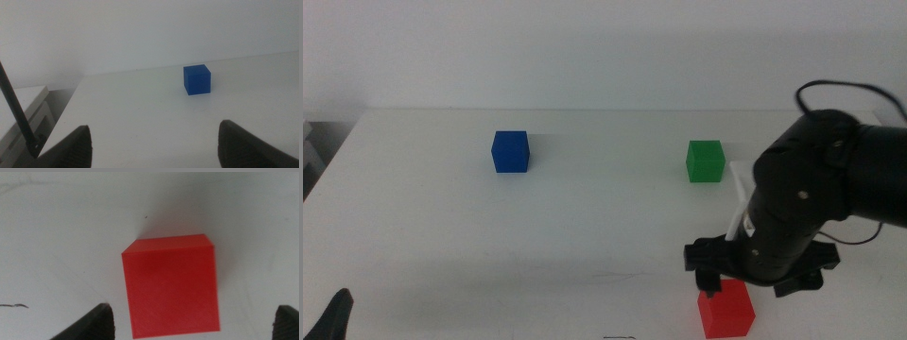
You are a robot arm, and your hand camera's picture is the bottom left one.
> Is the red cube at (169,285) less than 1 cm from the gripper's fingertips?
no
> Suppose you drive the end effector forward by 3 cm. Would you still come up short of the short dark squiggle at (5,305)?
yes
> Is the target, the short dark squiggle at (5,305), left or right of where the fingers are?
left
